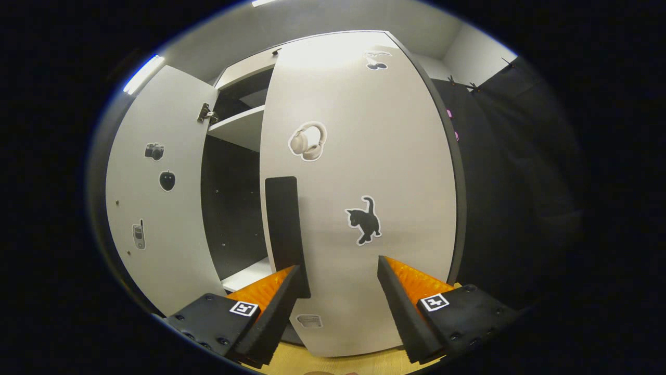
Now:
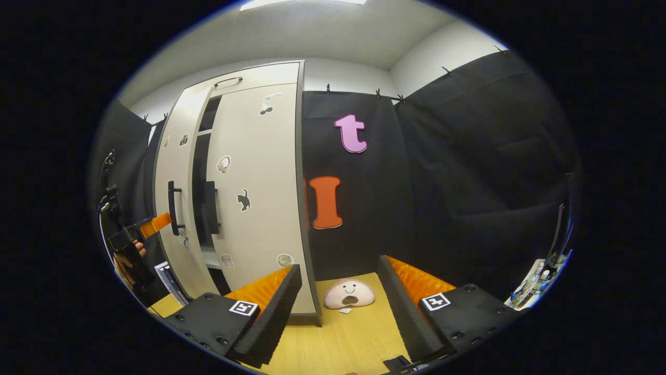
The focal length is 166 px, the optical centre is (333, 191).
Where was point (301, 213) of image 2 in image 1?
[458, 233]
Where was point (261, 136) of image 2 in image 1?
[384, 103]
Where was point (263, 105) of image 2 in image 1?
[369, 60]
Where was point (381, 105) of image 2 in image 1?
[459, 93]
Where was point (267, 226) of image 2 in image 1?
[403, 258]
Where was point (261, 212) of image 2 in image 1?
[398, 236]
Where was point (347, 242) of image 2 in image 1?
hidden
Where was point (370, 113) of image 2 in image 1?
[452, 101]
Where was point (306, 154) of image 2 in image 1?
hidden
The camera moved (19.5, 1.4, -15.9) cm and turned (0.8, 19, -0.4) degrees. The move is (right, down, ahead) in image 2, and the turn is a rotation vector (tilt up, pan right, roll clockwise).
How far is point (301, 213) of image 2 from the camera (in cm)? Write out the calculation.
In image 1: (458, 233)
Lens distortion: too large to triangulate
Depth ≈ 40.0 cm
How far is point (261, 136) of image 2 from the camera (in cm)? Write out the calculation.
In image 1: (384, 103)
Lens distortion: too large to triangulate
Depth ≈ 39.1 cm
